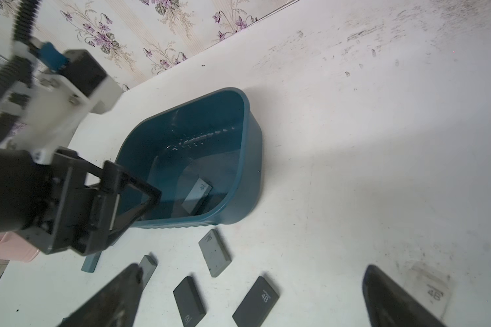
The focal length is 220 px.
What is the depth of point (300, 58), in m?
0.351
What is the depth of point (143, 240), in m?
0.341
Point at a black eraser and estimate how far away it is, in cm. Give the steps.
Pixel: (249, 315)
Edges: (242, 300), (266, 316)
Apparent span = √((266 - 242)² + (316 - 300)²) = 29 px
Real span ≈ 2.6 cm
Distance from the camera = focal length × real span / apparent span = 220 × 2.6 / 29 = 19.7 cm
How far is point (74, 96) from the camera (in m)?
0.195
